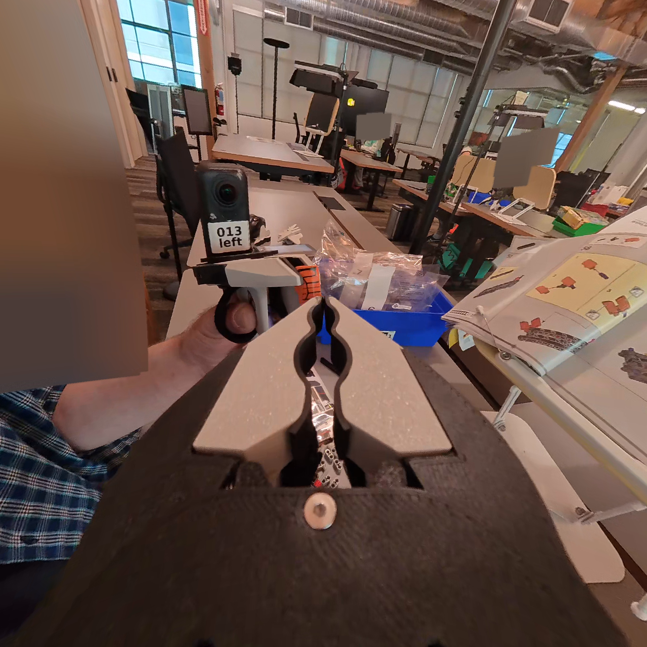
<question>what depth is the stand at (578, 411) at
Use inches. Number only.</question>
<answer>11.3</answer>
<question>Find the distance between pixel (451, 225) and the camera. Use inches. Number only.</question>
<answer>89.4</answer>
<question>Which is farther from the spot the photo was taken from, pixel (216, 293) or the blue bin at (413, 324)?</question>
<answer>pixel (216, 293)</answer>
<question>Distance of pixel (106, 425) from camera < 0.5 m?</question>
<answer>yes</answer>
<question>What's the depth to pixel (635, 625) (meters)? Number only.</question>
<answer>0.293</answer>
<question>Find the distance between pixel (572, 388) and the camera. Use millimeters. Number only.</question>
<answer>298</answer>
